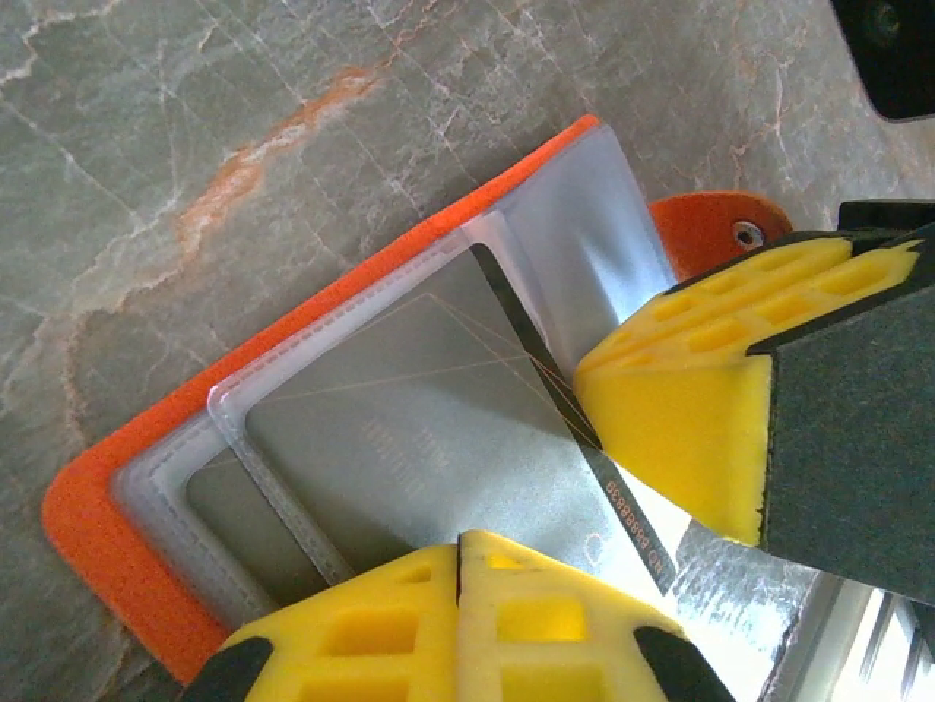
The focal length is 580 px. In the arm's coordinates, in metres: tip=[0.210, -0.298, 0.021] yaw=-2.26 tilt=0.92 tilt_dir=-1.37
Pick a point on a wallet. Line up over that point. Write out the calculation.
Wallet: pixel (102, 512)
Spot straight below the gripper: (420, 557)
Gap right in the image ≈ -0.051 m
Gap up in the image ≈ 0.010 m
Image right, in the arm's axes = (cos(yaw), sin(yaw)) = (cos(-2.26), sin(-2.26)) = (-0.636, -0.772)
Image up, in the arm's axes = (-sin(yaw), cos(yaw)) = (0.772, -0.636)
Move = gap right · image right + gap up · image up = -0.051 · (-0.636, -0.772) + 0.010 · (0.772, -0.636) = (0.040, 0.033) m
New position = tip + move = (0.210, -0.298) + (0.040, 0.033) = (0.250, -0.265) m
Length of the move = √(0.040² + 0.033²) = 0.052 m
Lined up already (within 0.02 m)? 0.052 ≥ 0.02, so no
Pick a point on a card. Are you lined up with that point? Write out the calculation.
Card: pixel (424, 424)
Spot straight below the gripper: (420, 557)
Gap right in the image ≈ -0.006 m
Gap up in the image ≈ 0.023 m
Image right, in the arm's axes = (cos(yaw), sin(yaw)) = (cos(-2.26), sin(-2.26)) = (-0.636, -0.772)
Image up, in the arm's axes = (-sin(yaw), cos(yaw)) = (0.772, -0.636)
Move = gap right · image right + gap up · image up = -0.006 · (-0.636, -0.772) + 0.023 · (0.772, -0.636) = (0.022, -0.010) m
New position = tip + move = (0.210, -0.298) + (0.022, -0.010) = (0.232, -0.308) m
Length of the move = √(0.022² + (-0.010)²) = 0.024 m
Lined up (within 0.02 m)? 0.024 ≥ 0.02, so no
